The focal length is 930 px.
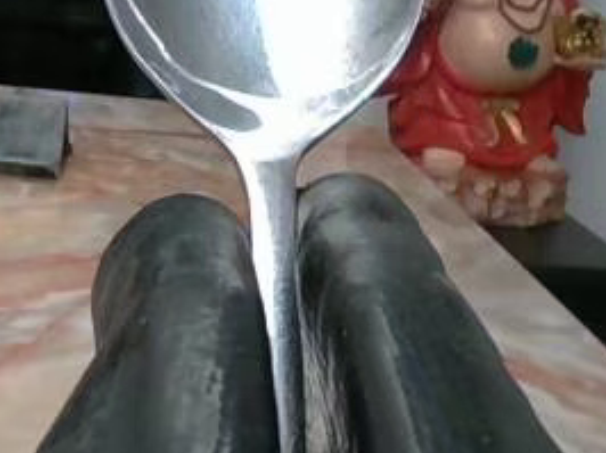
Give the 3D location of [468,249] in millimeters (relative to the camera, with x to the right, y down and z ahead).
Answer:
(120, 19, 690)

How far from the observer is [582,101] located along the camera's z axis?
1357 millimetres

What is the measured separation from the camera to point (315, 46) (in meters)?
0.116

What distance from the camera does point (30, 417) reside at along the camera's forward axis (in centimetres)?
37.5

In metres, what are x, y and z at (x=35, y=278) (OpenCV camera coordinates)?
(-0.151, 0.030, 0.508)

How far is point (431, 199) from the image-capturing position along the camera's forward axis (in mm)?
799

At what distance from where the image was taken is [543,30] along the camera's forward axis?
127.6 centimetres

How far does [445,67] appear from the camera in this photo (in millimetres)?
1293

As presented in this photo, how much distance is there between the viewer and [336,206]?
0.095 m

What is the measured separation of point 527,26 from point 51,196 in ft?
2.668

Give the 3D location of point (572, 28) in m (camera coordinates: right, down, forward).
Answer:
(0.355, -0.259, 1.285)

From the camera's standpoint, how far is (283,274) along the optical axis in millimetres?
99

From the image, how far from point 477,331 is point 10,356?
0.379 meters

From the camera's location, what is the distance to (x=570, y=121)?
1.372 metres
